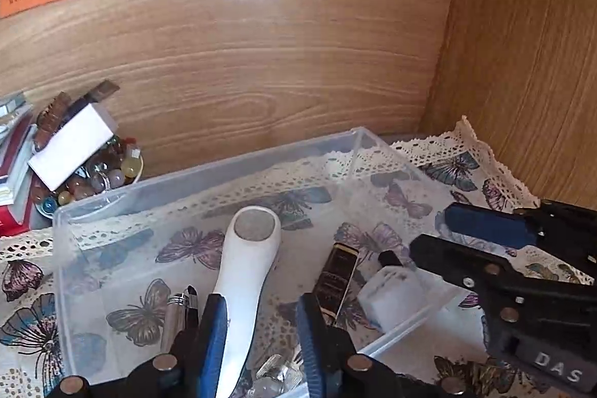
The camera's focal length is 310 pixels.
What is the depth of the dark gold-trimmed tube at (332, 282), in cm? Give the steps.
Real span ≈ 2.3 cm
Edge pixels: (318, 277), (347, 288)
Span in pixels = √((347 − 318)² + (288 − 277)²) = 31 px
Distance from the camera = focal length × real span / span in pixels = 310 × 2.3 / 31 = 23.0 cm
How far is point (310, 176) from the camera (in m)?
0.315
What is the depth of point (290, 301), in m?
0.219
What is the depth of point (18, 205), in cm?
19.0
